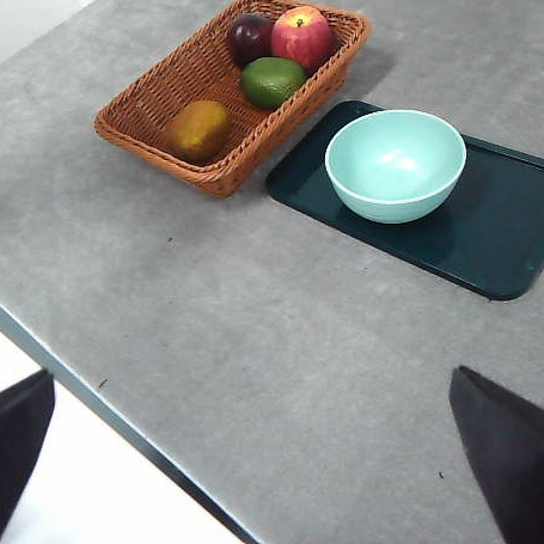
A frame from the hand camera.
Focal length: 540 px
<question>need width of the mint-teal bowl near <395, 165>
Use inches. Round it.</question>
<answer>Approx. 5 inches.</answer>
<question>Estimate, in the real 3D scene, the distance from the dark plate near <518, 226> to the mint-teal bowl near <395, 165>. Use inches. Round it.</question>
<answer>Approx. 5 inches.</answer>
